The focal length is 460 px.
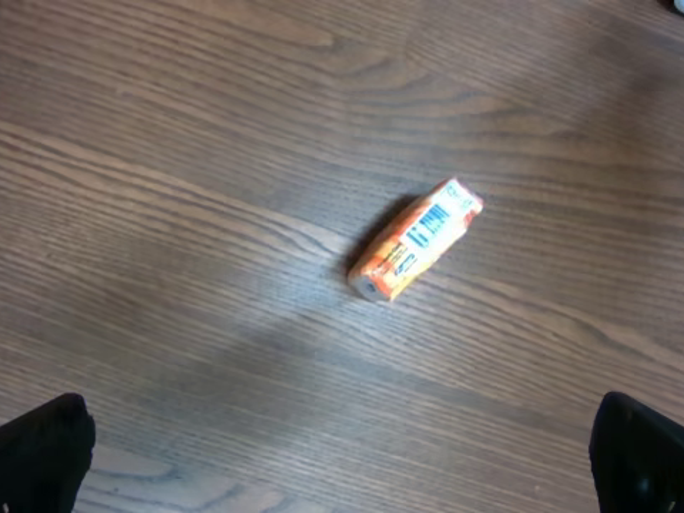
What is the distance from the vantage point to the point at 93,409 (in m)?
0.26

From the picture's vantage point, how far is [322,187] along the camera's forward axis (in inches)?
11.52

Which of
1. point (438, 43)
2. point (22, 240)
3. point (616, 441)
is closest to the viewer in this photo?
point (616, 441)

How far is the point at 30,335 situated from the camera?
25.6 centimetres

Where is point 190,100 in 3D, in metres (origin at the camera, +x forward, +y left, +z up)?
(0.282, 0.094, 0.097)

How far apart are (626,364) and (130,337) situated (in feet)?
1.06

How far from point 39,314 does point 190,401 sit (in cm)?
10.1

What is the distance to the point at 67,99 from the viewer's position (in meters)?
0.27

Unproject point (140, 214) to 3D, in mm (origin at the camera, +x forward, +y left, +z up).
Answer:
(272, 121, 25)

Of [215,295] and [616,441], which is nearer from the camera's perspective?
[616,441]

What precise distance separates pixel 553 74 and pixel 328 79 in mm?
159

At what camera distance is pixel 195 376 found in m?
0.27

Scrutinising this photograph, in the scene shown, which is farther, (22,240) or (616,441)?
(22,240)

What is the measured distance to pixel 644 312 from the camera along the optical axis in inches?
12.85

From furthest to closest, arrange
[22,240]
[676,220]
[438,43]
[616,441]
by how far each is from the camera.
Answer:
[676,220] → [438,43] → [22,240] → [616,441]

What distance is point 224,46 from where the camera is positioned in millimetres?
288

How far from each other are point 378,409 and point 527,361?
10.4 cm

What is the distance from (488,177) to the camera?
1.027 feet

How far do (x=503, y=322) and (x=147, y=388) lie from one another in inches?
8.91

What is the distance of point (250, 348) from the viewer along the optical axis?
0.911 feet

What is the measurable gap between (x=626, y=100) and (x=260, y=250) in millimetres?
279

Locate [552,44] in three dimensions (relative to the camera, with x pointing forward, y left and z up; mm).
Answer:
(330, -146, 148)
